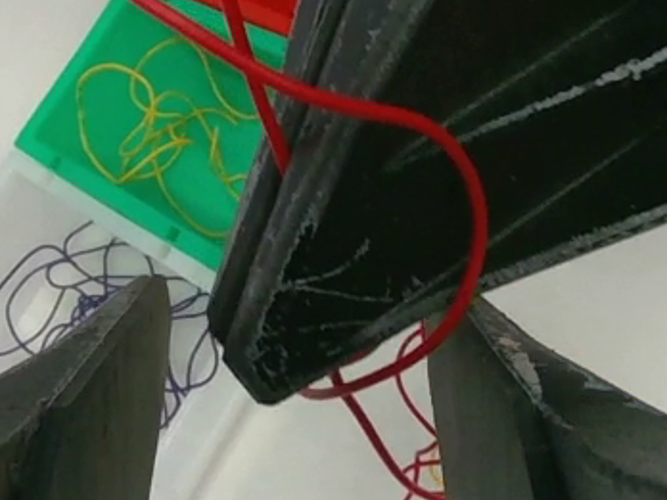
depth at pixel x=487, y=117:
10.7 centimetres
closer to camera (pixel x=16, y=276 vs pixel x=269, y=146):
Pixel x=269, y=146
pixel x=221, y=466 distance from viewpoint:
45.0 centimetres
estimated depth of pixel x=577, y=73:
10.7 centimetres
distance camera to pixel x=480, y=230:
11.4 centimetres
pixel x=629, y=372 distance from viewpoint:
40.3 centimetres
